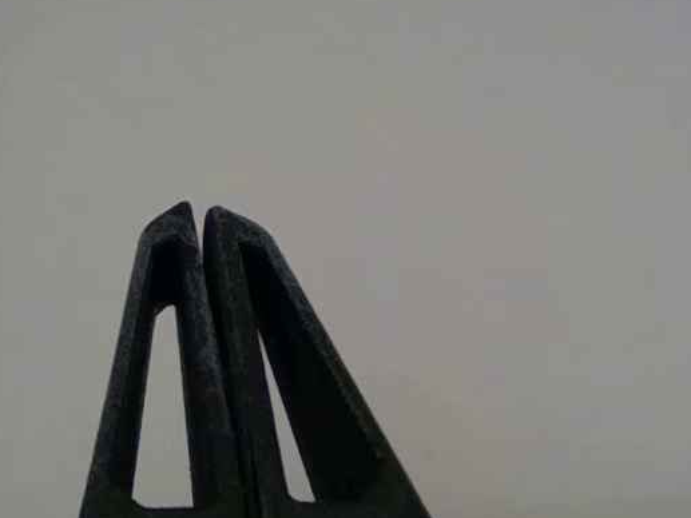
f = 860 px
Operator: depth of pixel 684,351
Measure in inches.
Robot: That's 9.5 in.
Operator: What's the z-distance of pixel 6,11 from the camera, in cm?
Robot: Approximately 28.8 cm.
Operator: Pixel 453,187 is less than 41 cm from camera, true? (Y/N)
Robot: Y.
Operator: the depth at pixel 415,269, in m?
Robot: 0.245 m from the camera.
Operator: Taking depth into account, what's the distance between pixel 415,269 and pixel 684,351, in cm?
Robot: Roughly 6.9 cm in a straight line.
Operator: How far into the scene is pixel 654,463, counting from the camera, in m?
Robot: 0.221 m, roughly.
